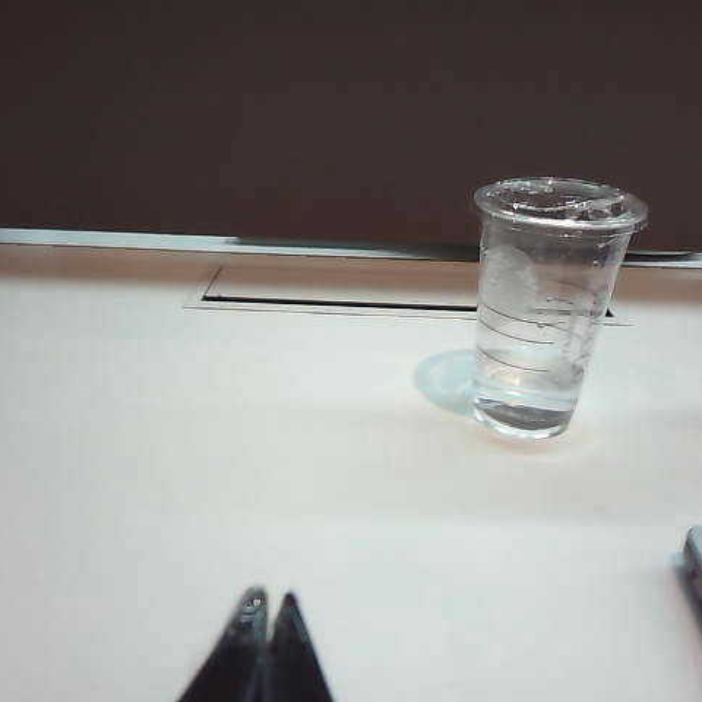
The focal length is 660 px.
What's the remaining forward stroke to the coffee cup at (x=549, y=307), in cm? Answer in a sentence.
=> In the pointing direction, the distance still to close between the jaws and the coffee cup at (x=549, y=307) is 28.1 cm.
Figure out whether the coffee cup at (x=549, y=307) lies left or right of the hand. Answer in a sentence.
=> The side of the gripper that the coffee cup at (x=549, y=307) is on is the right.
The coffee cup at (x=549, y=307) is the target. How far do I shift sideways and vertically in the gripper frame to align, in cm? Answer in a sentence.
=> The sideways and vertical offset from the gripper's axis to the coffee cup at (x=549, y=307) is 12.8 cm right and 8.2 cm down.
